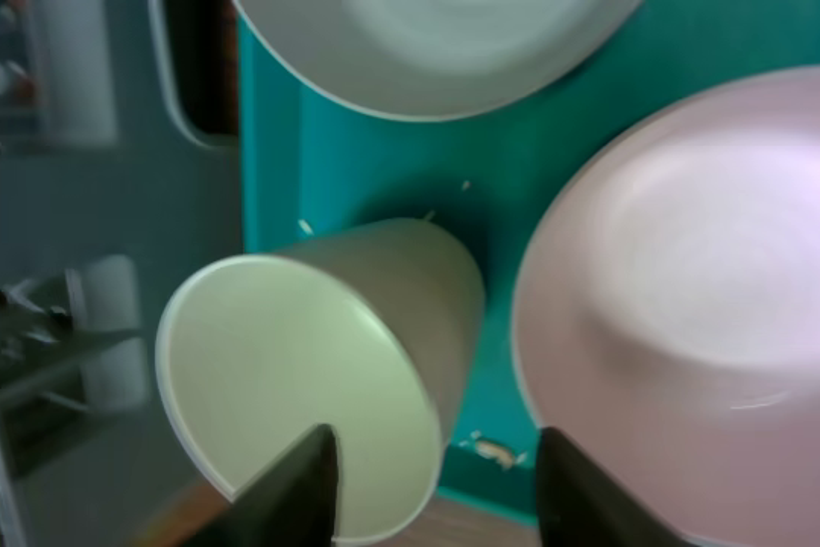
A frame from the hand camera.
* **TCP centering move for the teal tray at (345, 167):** left by 3.4cm, then up by 3.0cm
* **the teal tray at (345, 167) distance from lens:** 18.3cm
